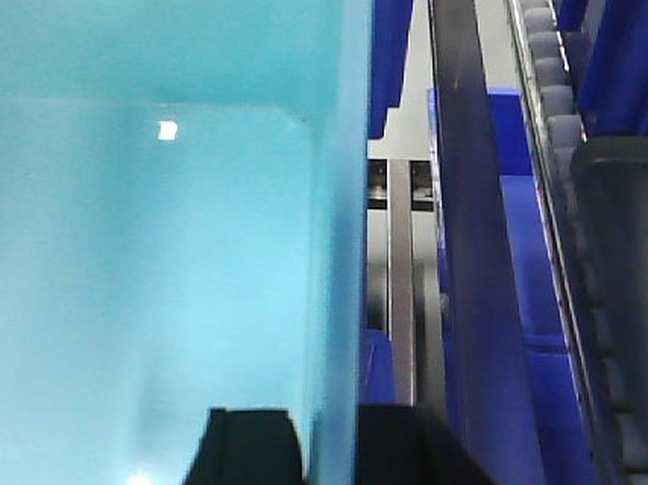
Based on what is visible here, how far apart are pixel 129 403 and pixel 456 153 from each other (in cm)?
33.4

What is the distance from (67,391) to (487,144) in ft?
1.18

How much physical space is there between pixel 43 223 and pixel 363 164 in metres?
0.14

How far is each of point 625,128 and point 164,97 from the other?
401 mm

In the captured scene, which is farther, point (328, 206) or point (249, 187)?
point (249, 187)

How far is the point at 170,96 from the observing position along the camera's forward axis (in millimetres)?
238

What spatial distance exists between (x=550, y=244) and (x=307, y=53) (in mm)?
316

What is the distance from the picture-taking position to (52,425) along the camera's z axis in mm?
218

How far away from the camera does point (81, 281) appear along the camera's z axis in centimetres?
22.1

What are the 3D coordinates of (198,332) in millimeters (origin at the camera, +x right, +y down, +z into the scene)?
(-38, 28, 228)

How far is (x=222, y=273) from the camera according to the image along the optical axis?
23.0cm

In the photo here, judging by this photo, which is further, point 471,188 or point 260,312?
point 471,188

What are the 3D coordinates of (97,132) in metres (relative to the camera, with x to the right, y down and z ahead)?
(-0.071, -0.035, 0.237)

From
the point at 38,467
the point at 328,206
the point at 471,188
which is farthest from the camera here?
the point at 471,188

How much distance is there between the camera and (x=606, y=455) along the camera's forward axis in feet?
1.32

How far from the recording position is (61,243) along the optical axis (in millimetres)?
221

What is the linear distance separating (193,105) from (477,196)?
27.4 cm

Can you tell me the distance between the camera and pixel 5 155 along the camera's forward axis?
23.6cm

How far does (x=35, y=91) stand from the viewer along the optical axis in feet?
0.78

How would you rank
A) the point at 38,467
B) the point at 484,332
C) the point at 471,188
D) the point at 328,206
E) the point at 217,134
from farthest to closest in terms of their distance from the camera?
the point at 471,188 > the point at 484,332 > the point at 217,134 > the point at 38,467 > the point at 328,206

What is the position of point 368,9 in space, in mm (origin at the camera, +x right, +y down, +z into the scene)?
(7, -35, 115)

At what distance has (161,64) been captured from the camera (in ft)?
0.74
